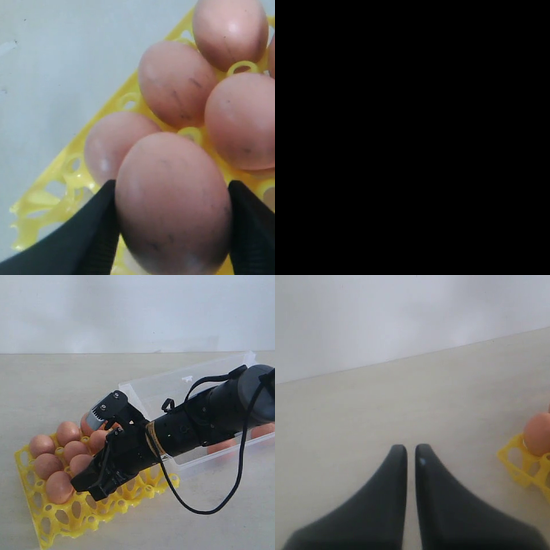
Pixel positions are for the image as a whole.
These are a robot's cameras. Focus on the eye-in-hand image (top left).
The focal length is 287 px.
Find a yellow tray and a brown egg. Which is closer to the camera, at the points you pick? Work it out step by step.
Yellow tray: pixel (57, 198), depth ≈ 18.7 cm
Brown egg: pixel (172, 200), depth ≈ 8.7 cm
Compare the depths: 8.7 < 18.7
Answer: brown egg
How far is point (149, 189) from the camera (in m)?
0.089
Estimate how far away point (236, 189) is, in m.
0.109
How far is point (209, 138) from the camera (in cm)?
13.4
